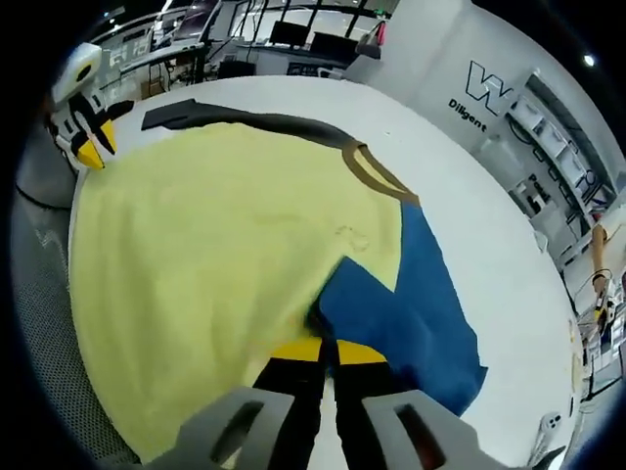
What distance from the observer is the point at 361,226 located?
0.20 m

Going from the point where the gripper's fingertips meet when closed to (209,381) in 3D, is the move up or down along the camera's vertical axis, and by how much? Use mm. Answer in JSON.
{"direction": "down", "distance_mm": 30}

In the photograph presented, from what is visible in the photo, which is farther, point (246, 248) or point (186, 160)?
point (186, 160)

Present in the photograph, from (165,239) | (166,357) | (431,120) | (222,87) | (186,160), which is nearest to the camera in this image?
(166,357)

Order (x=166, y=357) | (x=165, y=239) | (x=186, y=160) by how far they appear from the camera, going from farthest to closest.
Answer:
(x=186, y=160) > (x=165, y=239) > (x=166, y=357)

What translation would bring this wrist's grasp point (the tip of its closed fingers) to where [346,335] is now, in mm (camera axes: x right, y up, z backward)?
(3, -6, -4)

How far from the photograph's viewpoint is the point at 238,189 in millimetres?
185

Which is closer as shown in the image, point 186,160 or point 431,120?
point 186,160

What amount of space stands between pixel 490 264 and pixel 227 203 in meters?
0.38

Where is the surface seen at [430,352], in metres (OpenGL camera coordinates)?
(0.087, -0.088, -0.138)

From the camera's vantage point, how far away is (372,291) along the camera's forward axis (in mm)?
159

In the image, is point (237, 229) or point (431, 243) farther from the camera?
point (431, 243)

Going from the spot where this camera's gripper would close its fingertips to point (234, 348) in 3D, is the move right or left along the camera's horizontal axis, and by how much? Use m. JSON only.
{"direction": "left", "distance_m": 0.069}

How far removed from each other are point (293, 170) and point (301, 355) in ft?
0.64

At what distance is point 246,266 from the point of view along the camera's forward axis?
0.14 m

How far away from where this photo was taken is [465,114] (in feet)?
5.34

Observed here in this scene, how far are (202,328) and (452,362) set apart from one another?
20.7 centimetres

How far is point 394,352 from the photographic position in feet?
0.43

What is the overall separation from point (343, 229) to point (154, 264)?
169 millimetres

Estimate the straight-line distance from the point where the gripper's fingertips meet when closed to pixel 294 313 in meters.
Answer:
0.03

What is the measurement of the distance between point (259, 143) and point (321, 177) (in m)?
0.10

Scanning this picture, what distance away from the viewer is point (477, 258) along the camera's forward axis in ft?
0.84

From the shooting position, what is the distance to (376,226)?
0.21 metres

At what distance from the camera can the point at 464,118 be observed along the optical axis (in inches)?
65.86

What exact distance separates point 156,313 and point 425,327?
21.3cm

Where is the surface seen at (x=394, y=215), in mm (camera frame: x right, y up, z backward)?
(79, 34, -226)

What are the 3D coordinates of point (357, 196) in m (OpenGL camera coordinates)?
(0.037, 0.056, -0.230)
